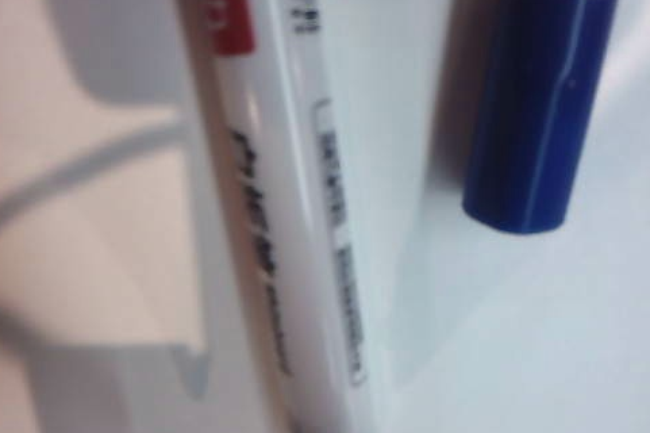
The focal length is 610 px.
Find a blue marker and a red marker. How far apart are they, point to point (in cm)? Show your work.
Blue marker: at (541, 96), depth ≈ 8.3 cm
Red marker: at (292, 230), depth ≈ 9.1 cm
Offset across the image ≈ 3.8 cm
Depth offset = 9.1 − 8.3 = 0.8 cm
Total distance = √(offset across the image² + depth offset²) = √(3.8² + 0.8²) = 3.9 cm
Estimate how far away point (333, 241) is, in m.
0.094
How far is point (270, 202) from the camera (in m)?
0.090
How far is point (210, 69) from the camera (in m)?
0.093
